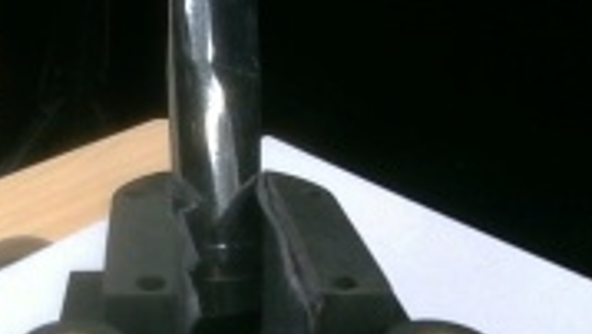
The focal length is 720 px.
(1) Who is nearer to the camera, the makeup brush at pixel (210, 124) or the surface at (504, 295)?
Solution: the makeup brush at pixel (210, 124)
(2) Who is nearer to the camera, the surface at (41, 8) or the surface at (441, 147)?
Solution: the surface at (441, 147)
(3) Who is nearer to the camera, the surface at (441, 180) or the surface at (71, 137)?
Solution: the surface at (441, 180)
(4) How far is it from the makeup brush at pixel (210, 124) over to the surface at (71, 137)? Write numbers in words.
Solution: one hundred forty-five centimetres
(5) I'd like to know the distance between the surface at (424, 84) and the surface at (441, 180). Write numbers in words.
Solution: fourteen centimetres
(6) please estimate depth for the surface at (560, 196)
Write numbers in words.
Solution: ninety-nine centimetres
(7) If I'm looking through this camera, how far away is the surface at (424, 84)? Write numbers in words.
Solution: one hundred four centimetres
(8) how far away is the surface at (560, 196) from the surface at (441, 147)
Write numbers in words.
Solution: sixteen centimetres
